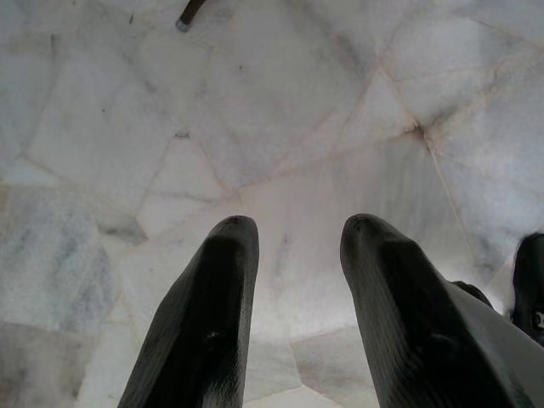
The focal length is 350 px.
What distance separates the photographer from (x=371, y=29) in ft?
2.149

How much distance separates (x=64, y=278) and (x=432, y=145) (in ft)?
2.809

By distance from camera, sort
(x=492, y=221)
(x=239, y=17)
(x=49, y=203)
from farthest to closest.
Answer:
(x=49, y=203) → (x=239, y=17) → (x=492, y=221)

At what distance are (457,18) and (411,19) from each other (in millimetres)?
80

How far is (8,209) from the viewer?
0.854m

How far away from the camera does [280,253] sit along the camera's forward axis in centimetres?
68.6

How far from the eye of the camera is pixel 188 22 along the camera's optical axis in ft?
2.357

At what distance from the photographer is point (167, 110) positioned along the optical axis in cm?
74.6

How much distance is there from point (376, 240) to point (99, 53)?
94.9cm

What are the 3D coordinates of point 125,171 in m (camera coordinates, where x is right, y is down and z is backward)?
(-0.338, -0.073, -0.775)

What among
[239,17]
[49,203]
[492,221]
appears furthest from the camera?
[49,203]

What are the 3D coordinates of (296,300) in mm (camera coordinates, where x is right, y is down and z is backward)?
(41, 191, -681)

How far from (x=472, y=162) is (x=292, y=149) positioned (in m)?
0.329

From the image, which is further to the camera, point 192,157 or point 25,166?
point 25,166

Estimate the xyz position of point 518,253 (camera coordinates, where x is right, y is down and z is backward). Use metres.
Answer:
(0.431, 0.089, -0.607)

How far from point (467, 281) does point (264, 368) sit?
42.3 centimetres

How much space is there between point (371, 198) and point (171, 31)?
1.852 feet

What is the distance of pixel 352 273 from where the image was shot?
95 millimetres

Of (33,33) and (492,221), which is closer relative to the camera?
(492,221)

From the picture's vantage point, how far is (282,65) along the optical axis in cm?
68.7

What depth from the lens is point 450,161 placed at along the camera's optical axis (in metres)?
0.626

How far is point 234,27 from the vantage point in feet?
2.339
